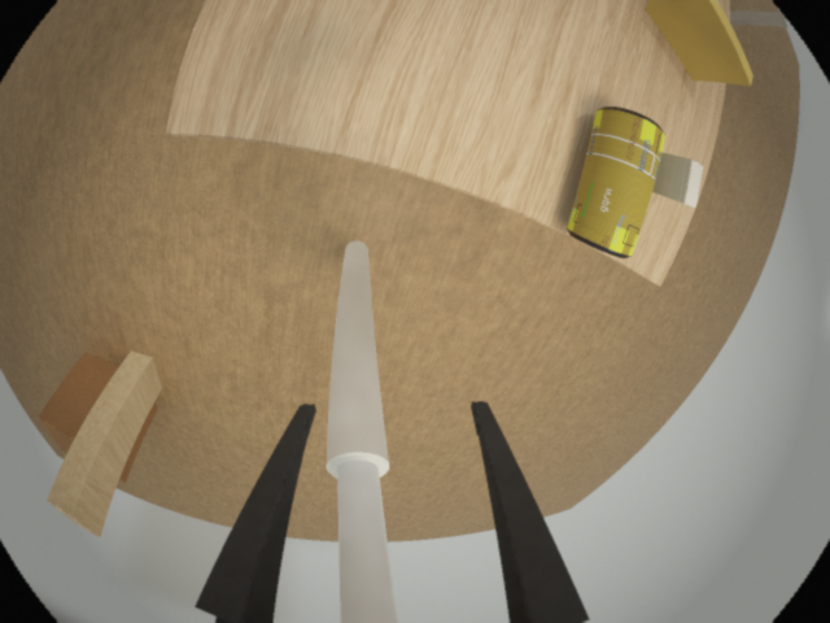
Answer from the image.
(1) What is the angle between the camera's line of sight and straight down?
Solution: 33 degrees
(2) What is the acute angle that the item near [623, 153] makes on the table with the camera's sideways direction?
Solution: 80 degrees
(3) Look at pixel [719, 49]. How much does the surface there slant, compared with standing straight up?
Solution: 0 degrees
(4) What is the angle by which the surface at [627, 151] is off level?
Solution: 44 degrees
